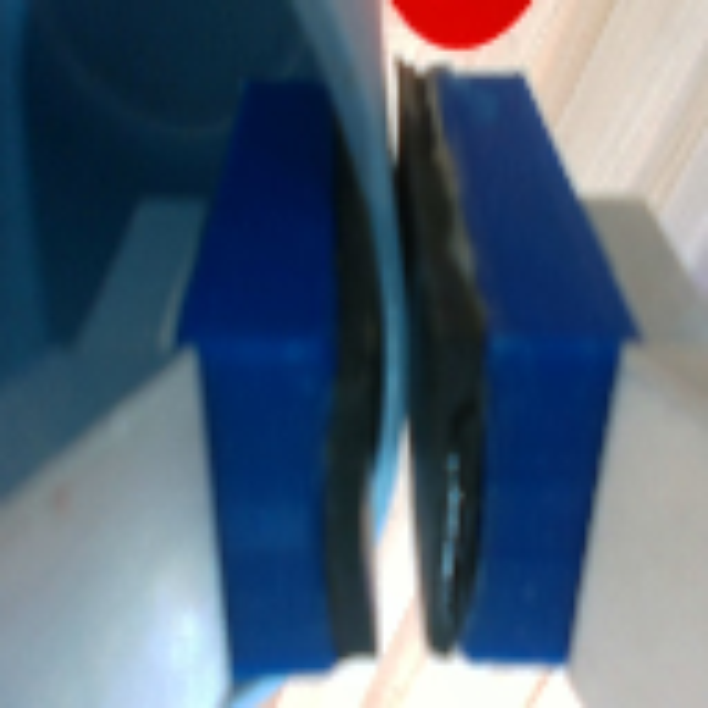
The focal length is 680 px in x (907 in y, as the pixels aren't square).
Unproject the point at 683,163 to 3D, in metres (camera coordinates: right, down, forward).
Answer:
(0.227, -0.098, 0.476)

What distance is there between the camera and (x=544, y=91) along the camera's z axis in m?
0.438

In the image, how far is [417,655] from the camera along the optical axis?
0.591 meters

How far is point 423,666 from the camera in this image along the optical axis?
0.602 metres

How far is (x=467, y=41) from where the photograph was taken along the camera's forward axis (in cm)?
40.2

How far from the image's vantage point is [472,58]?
414 millimetres

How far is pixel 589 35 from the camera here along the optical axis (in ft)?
1.417

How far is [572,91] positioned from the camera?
1.453 ft

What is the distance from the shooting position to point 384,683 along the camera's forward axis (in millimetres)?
599

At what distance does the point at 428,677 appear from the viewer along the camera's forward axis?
23.95 inches

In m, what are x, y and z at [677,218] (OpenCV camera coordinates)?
(0.230, -0.071, 0.491)

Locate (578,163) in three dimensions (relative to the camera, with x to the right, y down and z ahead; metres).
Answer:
(0.150, -0.095, 0.461)
